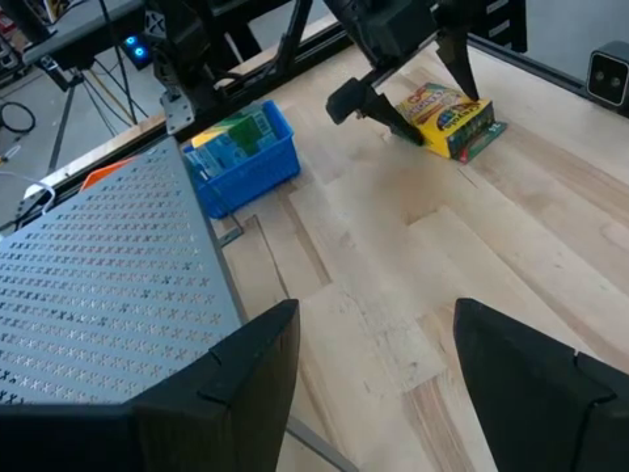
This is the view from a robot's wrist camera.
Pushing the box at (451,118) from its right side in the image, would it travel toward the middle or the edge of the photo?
The middle
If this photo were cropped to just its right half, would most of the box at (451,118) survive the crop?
Yes
